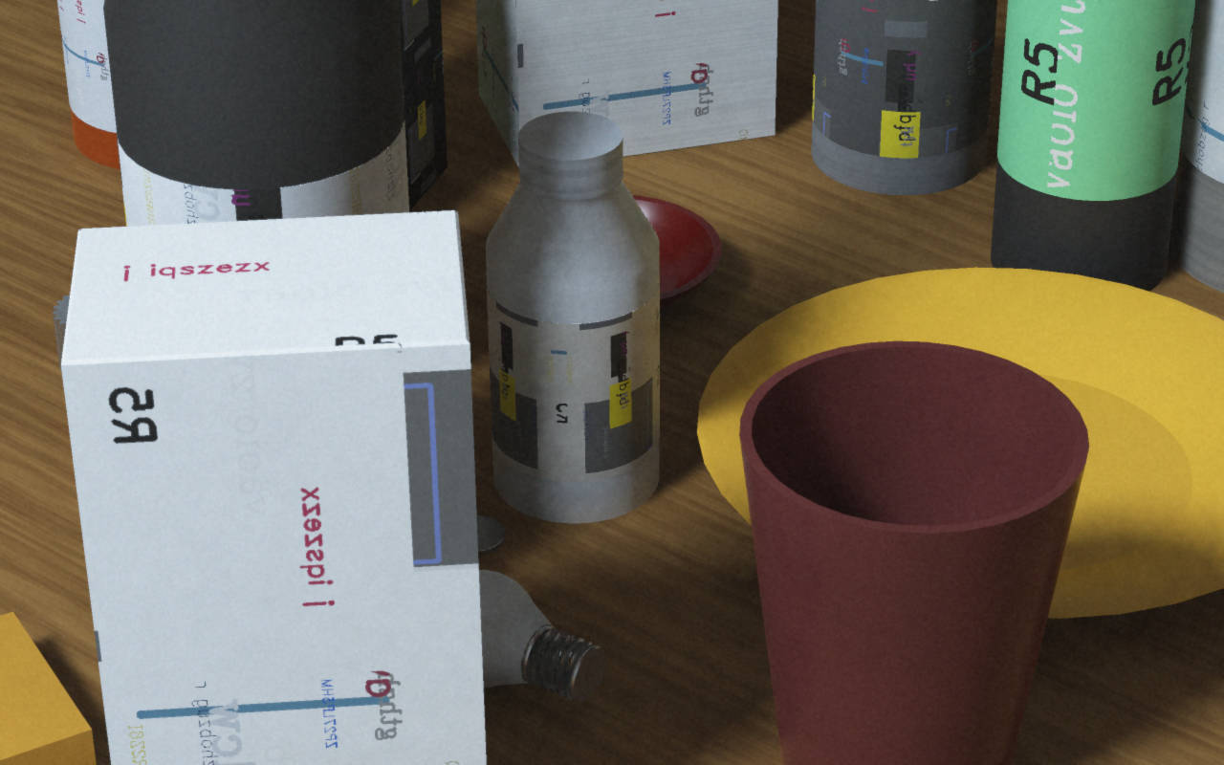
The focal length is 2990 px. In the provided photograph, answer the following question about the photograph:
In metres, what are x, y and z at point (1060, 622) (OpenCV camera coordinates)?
(0.128, 0.069, 0.854)

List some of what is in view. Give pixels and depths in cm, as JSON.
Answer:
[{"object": "bottle", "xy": [574, 329], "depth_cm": 86.1}]

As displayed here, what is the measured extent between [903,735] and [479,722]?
0.360 ft

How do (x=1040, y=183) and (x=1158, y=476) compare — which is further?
(x=1040, y=183)

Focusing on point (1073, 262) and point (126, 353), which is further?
point (1073, 262)

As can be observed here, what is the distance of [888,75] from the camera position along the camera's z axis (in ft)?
3.42

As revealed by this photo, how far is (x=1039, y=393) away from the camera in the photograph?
76.5cm

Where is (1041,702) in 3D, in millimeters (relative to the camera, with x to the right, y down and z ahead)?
(118, 88, 823)

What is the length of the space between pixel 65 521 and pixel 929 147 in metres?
0.34

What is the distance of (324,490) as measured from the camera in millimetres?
684

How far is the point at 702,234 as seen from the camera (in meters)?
1.02

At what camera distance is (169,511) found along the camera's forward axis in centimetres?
68.3

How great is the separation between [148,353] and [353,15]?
5.15 inches

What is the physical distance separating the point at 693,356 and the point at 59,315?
205mm

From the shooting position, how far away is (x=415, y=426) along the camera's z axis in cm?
67.7

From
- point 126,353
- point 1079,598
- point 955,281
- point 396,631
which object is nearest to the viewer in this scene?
point 126,353

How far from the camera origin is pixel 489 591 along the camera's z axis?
0.81 metres

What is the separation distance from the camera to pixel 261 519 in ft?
2.25
